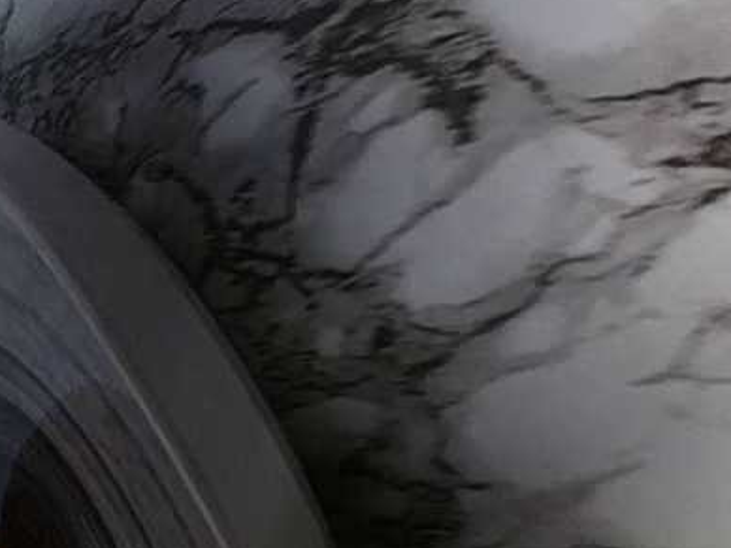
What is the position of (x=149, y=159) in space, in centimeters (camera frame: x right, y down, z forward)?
(-3.5, -1.9, 9.8)

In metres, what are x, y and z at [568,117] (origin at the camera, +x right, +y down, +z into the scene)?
(0.022, -0.017, 0.067)

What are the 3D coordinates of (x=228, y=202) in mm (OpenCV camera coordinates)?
(-20, -10, 91)

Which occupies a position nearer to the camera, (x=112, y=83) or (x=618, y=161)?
(x=618, y=161)

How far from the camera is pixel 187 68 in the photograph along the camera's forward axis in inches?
3.55

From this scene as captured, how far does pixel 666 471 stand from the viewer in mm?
69

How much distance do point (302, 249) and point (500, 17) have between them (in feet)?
0.13

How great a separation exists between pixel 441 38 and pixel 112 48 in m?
0.06

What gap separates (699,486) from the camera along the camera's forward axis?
67 mm

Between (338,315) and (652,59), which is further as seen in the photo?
(338,315)

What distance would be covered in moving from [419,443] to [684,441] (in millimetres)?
36

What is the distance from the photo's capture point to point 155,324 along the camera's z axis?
0.249ft

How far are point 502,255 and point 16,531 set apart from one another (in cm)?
14.0

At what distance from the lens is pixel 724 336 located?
0.06 meters

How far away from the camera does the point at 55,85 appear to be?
4.18 inches

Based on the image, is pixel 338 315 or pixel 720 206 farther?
pixel 338 315

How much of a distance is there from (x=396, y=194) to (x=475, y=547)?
5.1cm

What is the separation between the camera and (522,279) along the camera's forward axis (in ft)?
0.24

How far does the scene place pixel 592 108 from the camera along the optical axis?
0.07 meters

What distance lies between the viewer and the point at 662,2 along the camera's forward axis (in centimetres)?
5.8
